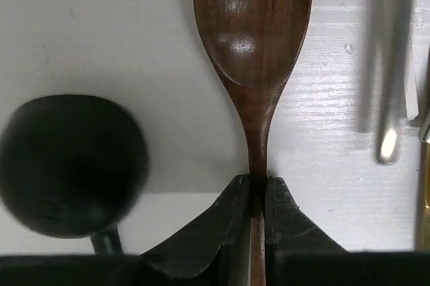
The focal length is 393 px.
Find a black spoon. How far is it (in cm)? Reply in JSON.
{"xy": [71, 162], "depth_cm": 11.8}
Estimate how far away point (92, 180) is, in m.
0.121
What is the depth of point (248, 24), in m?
0.111
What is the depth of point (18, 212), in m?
0.122
